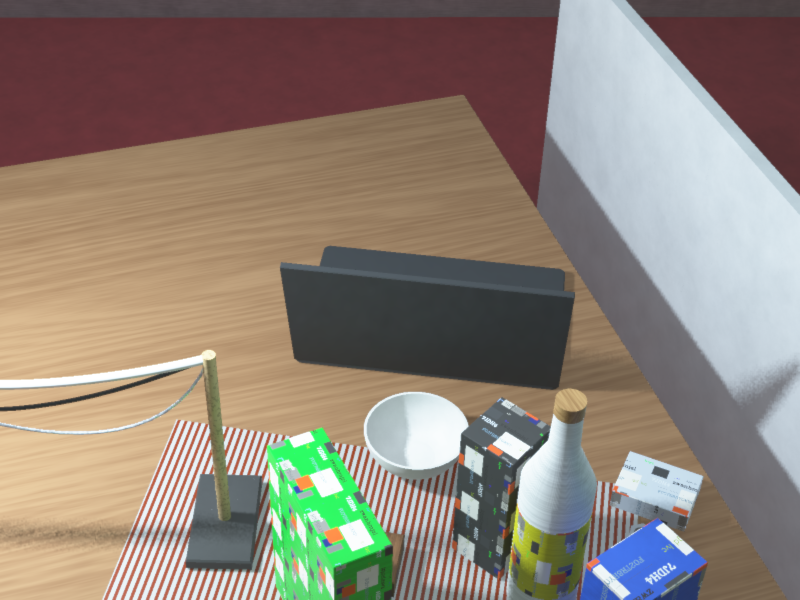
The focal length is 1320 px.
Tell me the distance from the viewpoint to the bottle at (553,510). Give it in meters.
1.29 m
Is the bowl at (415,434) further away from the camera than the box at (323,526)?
yes
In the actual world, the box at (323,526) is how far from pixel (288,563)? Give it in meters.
0.15 m
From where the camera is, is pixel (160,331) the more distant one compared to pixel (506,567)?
yes
